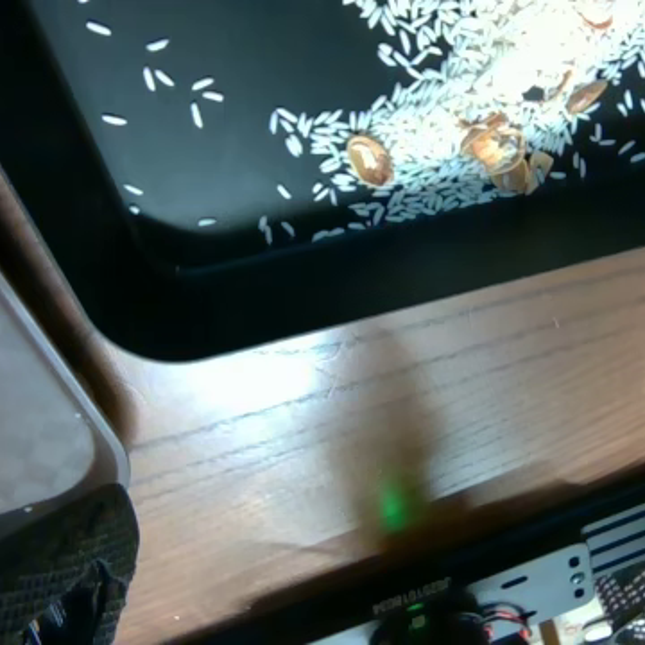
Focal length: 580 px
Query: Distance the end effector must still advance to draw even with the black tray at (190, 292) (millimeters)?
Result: approx. 115 millimeters
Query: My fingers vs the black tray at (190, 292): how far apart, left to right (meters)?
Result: 0.077 meters left
